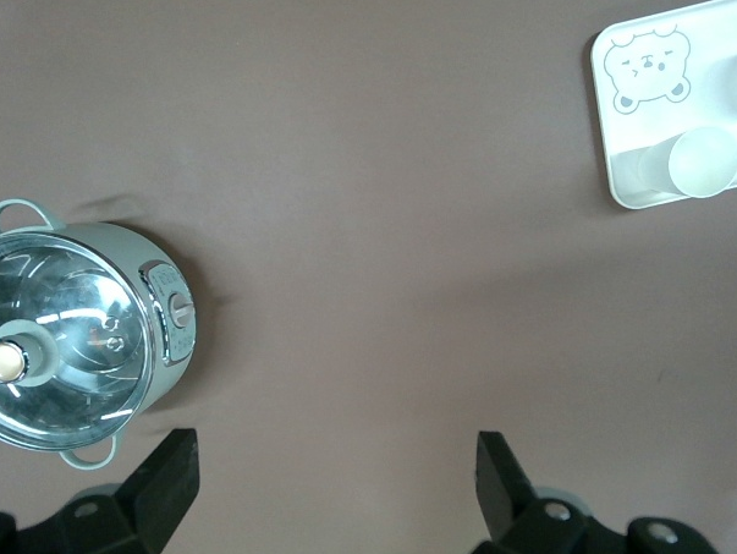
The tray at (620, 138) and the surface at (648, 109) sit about 4.8 centimetres from each other.
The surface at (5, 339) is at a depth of 45.2 centimetres.
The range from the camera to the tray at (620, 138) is 58.4 centimetres.
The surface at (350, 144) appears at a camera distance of 59.4 centimetres.
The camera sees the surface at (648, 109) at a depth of 57.9 centimetres.
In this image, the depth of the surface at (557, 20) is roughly 56.7 centimetres.
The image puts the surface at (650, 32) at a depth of 56.4 centimetres.
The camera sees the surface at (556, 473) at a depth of 65.5 centimetres.
